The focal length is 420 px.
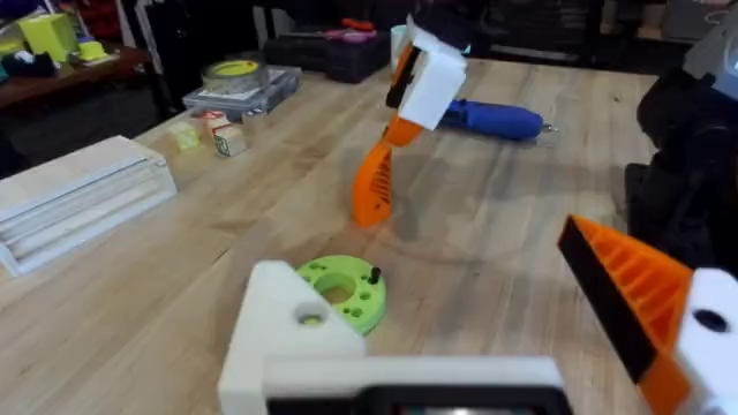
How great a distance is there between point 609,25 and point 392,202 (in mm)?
1653

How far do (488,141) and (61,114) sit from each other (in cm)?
327.7

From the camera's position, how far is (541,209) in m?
0.478

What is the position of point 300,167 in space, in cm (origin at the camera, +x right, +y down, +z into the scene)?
(-8.9, -6.0, 57.3)

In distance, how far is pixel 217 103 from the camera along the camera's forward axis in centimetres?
68.9

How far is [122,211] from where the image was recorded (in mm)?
487

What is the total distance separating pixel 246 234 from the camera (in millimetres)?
460

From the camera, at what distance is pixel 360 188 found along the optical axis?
0.440 metres

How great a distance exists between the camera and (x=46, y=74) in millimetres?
1263

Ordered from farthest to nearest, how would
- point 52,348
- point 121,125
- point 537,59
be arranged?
point 121,125 > point 537,59 > point 52,348

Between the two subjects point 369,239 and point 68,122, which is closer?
point 369,239

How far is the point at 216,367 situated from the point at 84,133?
2.900 meters

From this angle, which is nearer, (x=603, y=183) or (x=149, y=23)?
(x=603, y=183)

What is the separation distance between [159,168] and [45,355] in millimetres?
232

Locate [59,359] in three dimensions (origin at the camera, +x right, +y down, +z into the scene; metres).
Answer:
(-0.249, 0.120, 0.340)

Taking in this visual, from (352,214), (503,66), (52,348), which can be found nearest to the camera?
(52,348)

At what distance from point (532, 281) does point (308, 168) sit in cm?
31.8

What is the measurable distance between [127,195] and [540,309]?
471 millimetres

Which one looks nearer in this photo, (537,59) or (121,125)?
(537,59)

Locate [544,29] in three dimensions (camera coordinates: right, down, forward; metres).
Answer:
(0.710, -0.724, 1.665)

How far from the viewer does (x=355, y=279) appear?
0.373 meters

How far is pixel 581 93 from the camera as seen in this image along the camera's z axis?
0.743m

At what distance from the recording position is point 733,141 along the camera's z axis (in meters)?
0.331
